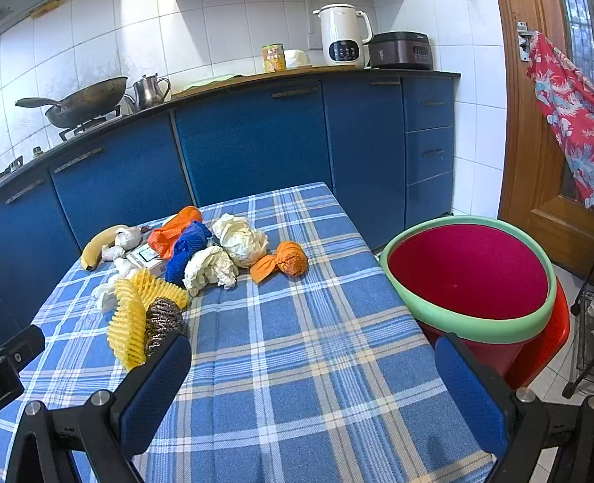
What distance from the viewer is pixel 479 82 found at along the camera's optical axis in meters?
0.985

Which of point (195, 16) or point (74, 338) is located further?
point (195, 16)

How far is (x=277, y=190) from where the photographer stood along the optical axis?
58.7 cm

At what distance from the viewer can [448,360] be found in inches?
3.53

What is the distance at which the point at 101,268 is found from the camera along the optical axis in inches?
17.12

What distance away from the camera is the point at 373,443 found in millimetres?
151

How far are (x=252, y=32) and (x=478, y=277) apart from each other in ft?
4.390

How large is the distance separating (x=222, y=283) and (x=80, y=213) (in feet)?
2.026

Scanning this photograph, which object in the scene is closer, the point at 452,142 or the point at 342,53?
the point at 342,53

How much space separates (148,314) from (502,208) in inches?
56.88

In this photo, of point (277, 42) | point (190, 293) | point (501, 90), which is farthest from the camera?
point (277, 42)

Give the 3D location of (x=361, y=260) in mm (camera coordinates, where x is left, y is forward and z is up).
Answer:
(-75, 332, -22)

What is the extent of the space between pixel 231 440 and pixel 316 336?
117 millimetres

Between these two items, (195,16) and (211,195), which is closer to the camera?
(211,195)

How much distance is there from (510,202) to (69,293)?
1570 millimetres

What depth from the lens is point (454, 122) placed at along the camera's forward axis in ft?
3.933

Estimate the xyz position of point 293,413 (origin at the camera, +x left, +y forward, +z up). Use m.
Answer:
(0.004, 0.183, -0.124)

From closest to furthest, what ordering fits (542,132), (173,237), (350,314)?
1. (350,314)
2. (173,237)
3. (542,132)

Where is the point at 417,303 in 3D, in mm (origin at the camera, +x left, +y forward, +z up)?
(-119, 264, -61)

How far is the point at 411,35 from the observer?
101.5cm

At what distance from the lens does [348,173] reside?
1020 millimetres

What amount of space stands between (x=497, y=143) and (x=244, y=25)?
1287 mm

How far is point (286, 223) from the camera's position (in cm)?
44.0
